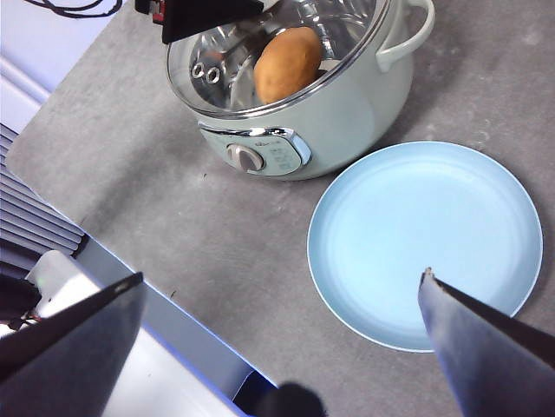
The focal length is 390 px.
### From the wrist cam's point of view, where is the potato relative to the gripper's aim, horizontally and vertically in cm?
right: 0.3, then up: 6.4

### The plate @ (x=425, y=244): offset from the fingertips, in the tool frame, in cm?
right: 13.2, then down: 9.3, then forward: 21.4

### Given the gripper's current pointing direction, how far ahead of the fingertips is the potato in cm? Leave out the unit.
31.3

